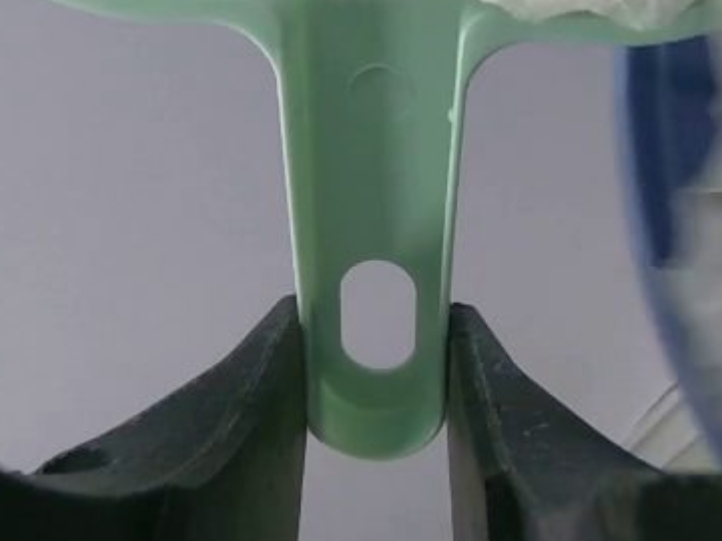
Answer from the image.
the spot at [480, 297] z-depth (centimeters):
43
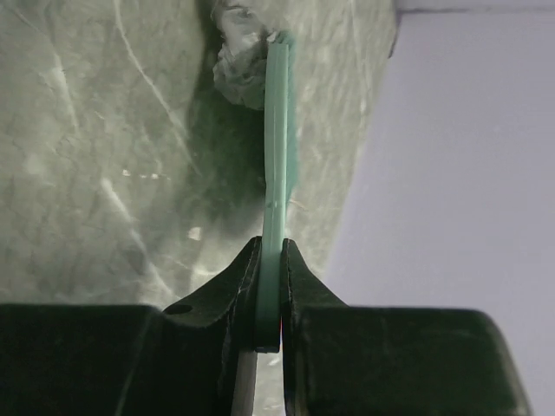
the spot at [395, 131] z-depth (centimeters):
48
